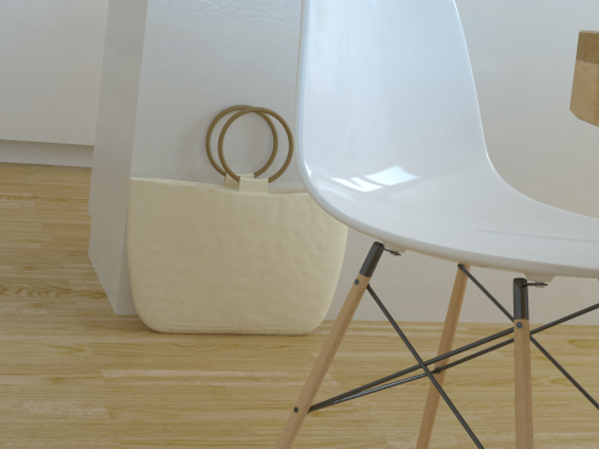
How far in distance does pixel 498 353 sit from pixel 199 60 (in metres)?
0.93

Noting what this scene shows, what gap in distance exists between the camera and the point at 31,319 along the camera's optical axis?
232 cm

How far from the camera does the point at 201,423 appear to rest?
6.21 ft

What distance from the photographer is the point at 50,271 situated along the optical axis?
2699mm

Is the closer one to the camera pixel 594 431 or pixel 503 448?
pixel 503 448

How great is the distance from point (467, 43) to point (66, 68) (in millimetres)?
1966

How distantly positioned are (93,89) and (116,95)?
59.5 inches

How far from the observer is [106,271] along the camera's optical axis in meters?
2.58

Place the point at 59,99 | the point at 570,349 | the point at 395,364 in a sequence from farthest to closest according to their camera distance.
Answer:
the point at 59,99 > the point at 570,349 > the point at 395,364

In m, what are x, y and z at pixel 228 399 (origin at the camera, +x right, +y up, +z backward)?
(-0.13, -0.31, -2.01)

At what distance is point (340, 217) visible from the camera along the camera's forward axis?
51.1 inches

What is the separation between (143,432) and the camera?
1828mm

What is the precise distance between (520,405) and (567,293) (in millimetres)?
1586

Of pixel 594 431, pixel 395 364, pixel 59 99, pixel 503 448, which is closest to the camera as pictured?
pixel 503 448

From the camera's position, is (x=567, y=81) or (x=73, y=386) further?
(x=567, y=81)

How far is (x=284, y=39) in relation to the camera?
240 cm

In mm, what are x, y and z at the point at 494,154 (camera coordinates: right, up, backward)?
(470, 170, -2623)

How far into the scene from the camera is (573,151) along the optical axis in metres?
2.69

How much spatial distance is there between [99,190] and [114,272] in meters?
0.36

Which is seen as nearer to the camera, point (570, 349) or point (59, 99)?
point (570, 349)

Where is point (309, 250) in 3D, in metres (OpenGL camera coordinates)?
(0.02, -0.05, -2.38)

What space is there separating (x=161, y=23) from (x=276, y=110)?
33cm

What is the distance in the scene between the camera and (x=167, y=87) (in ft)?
7.67
